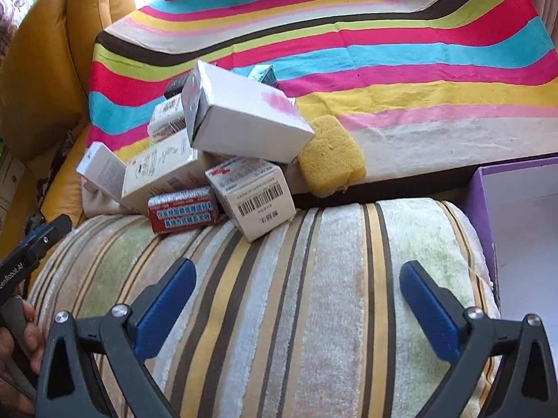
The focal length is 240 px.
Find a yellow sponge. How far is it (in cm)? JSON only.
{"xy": [332, 160], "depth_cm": 18.4}
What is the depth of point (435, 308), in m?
0.071
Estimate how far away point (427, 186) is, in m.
0.199
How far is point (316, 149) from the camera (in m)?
0.192
